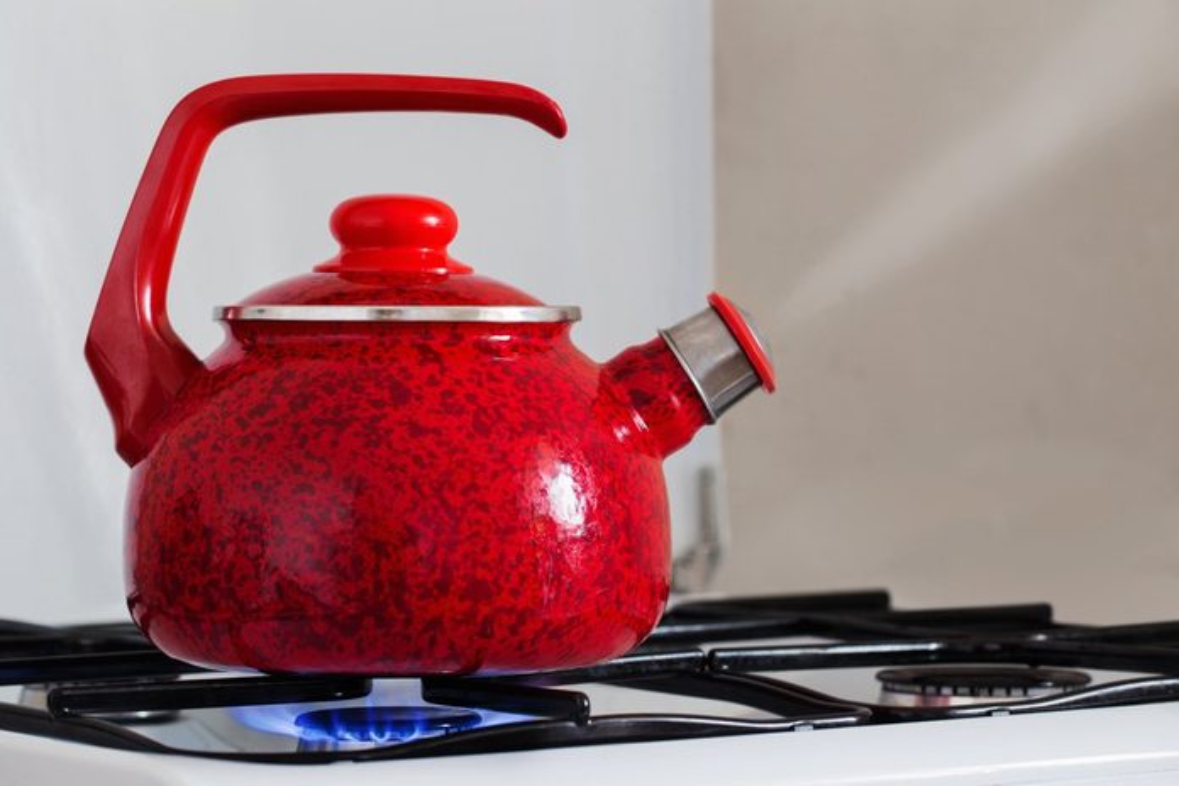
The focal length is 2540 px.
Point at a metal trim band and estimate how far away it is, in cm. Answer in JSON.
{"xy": [397, 312], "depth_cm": 95.9}
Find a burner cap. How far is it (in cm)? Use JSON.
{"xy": [974, 683], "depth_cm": 108.8}
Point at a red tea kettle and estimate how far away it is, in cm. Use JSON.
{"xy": [392, 431], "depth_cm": 93.4}
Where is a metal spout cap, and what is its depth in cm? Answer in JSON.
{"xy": [722, 354], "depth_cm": 102.6}
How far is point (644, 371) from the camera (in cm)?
102.1
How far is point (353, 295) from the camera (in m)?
0.971
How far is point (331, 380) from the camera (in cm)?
94.9
